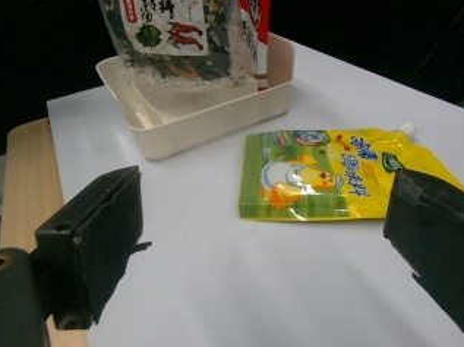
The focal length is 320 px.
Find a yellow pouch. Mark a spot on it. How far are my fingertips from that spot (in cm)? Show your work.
Where the fingertips would meet: at (257, 189), depth ≈ 11.2 cm
Yellow pouch: at (332, 174), depth ≈ 31.0 cm
Forward = object depth - fingertip depth = 31.0 - 11.2 = 19.8 cm
Right of the fingertips ≈ 8.9 cm
Down from the fingertips ≈ -0.2 cm
Straight-line distance = √(forward² + right² + down²) = √(19.8² + 8.9² + (-0.2)²) = 21.7 cm
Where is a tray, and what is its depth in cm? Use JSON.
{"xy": [215, 119], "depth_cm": 38.6}
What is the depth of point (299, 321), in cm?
22.5
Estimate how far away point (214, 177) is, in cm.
35.5
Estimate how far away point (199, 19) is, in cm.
33.9
